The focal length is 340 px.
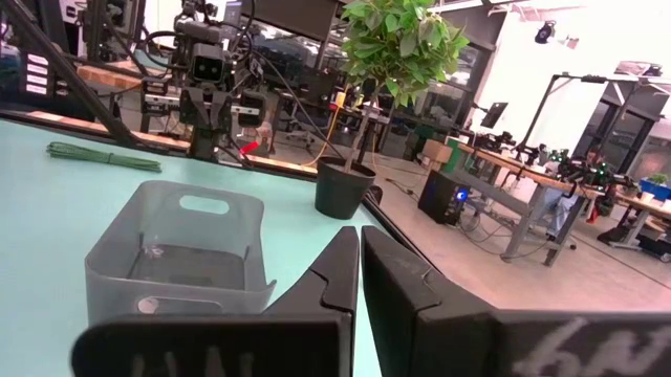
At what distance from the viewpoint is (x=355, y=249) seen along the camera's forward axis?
8.6cm

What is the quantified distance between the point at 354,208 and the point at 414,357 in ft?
2.025

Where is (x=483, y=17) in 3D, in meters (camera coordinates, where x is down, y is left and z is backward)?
(-2.497, -2.226, -5.016)

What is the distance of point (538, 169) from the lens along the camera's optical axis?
3.255m

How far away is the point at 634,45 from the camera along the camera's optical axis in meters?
4.029

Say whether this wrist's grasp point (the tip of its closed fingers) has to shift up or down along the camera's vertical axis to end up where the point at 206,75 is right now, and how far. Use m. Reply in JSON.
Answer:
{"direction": "up", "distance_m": 0.188}

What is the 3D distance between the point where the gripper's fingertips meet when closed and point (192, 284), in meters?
0.324

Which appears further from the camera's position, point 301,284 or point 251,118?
point 251,118

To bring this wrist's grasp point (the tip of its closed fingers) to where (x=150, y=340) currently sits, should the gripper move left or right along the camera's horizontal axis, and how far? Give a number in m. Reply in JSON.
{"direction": "left", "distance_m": 0.030}

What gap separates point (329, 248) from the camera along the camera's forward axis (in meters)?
0.088

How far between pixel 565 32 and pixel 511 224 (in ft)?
9.573

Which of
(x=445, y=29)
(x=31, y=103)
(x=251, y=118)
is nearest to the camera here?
(x=445, y=29)

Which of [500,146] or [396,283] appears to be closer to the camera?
[396,283]

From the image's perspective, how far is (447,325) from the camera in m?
0.049

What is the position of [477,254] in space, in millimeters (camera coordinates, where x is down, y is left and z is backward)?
(634, -1322, -3124)

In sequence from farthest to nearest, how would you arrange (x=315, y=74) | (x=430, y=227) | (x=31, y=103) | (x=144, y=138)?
(x=315, y=74)
(x=430, y=227)
(x=31, y=103)
(x=144, y=138)

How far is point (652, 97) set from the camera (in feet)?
14.005

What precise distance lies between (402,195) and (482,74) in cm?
255.1

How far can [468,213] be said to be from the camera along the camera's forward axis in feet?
13.069

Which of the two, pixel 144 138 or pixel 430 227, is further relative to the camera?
pixel 430 227

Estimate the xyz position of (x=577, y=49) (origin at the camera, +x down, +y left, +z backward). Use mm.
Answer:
(-1790, -3203, -4442)

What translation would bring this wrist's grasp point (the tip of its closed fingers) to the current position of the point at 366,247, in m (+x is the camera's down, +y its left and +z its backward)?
(-0.002, 0.002, 0.018)

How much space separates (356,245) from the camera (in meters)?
0.090

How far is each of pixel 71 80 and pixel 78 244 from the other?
394 millimetres

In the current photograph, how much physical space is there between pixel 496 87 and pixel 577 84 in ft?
4.519

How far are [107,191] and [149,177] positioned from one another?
0.087 metres

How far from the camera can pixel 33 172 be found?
47.8 cm
